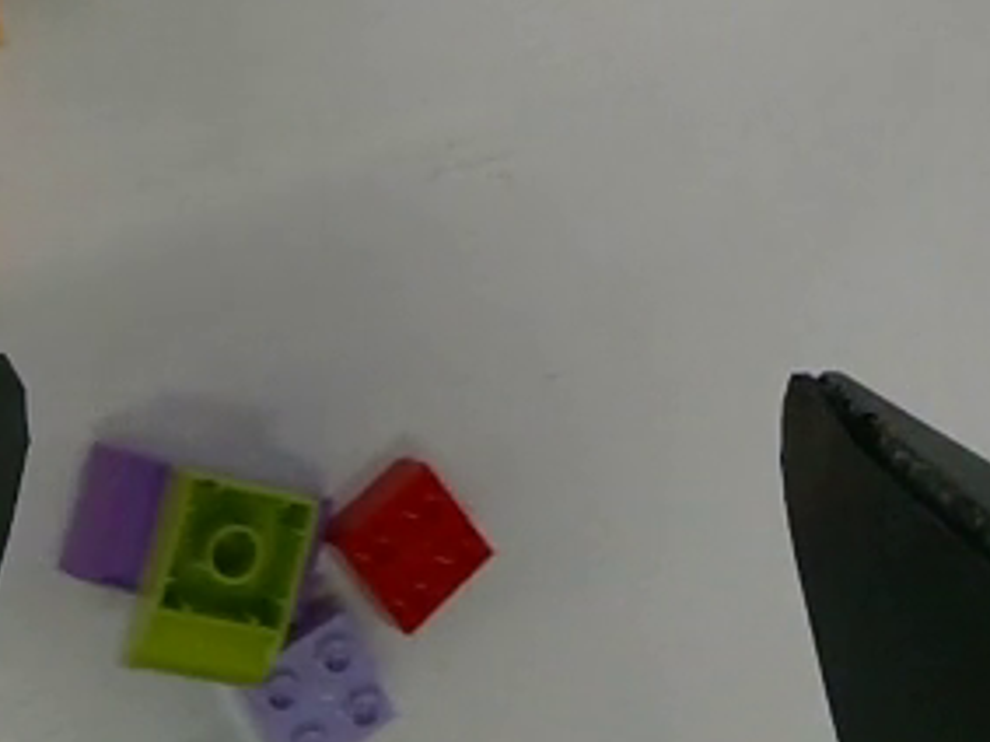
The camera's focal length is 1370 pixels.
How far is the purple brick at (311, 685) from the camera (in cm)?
33.2
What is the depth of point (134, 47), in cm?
34.6
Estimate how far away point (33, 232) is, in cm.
33.3
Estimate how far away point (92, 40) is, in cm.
34.2
